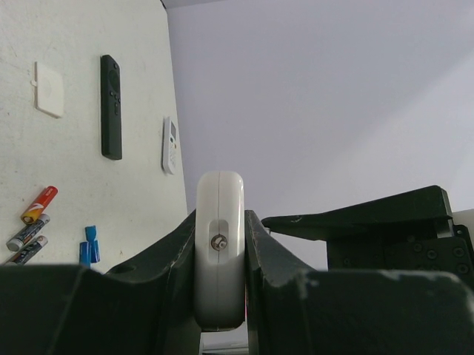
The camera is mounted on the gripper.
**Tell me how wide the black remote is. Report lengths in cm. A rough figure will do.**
3 centimetres

